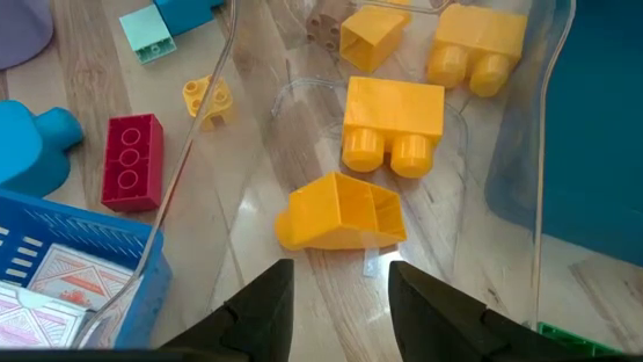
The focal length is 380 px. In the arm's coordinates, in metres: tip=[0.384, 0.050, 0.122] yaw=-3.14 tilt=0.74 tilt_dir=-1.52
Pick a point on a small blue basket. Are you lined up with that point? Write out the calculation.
Small blue basket: pixel (9, 225)
Going straight down, the gripper lands at: (334, 322)
Gap right in the image ≈ -0.193 m
Gap up in the image ≈ 0.051 m
Image right, in the arm's axes = (cos(yaw), sin(yaw)) = (cos(-3.14), sin(-3.14)) = (-1.000, -0.002)
Image up, in the arm's axes = (-sin(yaw), cos(yaw)) = (0.002, -1.000)
Move = gap right × image right + gap up × image up = -0.193 × (-1.000, -0.002) + 0.051 × (0.002, -1.000) = (0.193, -0.051) m
New position = tip + move = (0.384, 0.050) + (0.193, -0.051) = (0.577, -0.001) m
Length of the move = √(0.193² + (-0.051)²) = 0.200 m
Lined up (within 0.02 m)? 0.200 ≥ 0.02, so no
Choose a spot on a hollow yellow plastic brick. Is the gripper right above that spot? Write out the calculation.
Hollow yellow plastic brick: pixel (477, 42)
Going straight down, the gripper lands at: (334, 322)
Gap right in the image ≈ 0.105 m
Gap up in the image ≈ 0.188 m
Image right, in the arm's axes = (cos(yaw), sin(yaw)) = (cos(-3.14), sin(-3.14)) = (-1.000, -0.002)
Image up, in the arm's axes = (-sin(yaw), cos(yaw)) = (0.002, -1.000)
Move = gap right × image right + gap up × image up = 0.105 × (-1.000, -0.002) + 0.188 × (0.002, -1.000) = (-0.105, -0.188) m
New position = tip + move = (0.384, 0.050) + (-0.105, -0.188) = (0.279, -0.138) m
Length of the move = √((-0.105)² + (-0.188)²) = 0.215 m
Lined up (within 0.02 m)? 0.215 ≥ 0.02, so no
